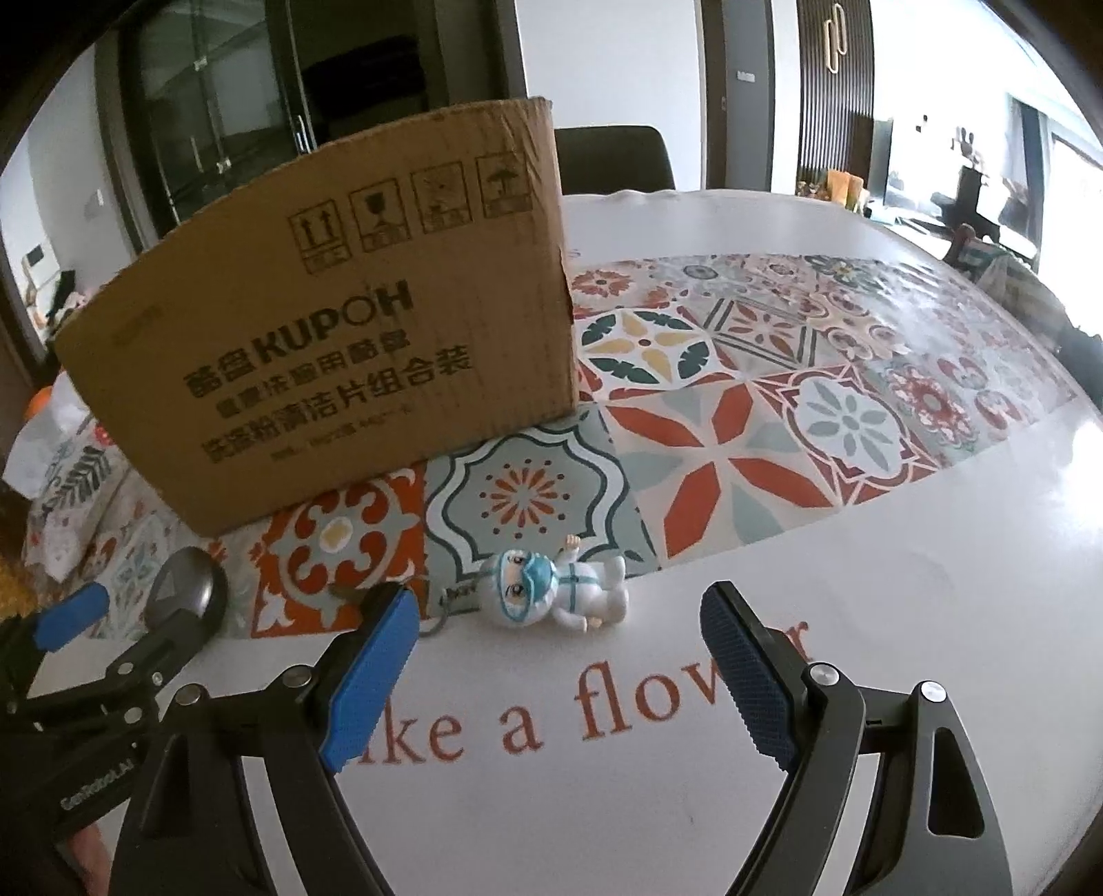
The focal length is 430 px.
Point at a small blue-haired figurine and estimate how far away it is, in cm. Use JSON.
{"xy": [518, 586], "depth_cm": 13.2}
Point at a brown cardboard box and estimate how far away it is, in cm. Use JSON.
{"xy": [365, 312], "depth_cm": 13.6}
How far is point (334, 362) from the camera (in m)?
0.146
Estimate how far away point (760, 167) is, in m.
2.341
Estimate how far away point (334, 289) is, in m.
0.125
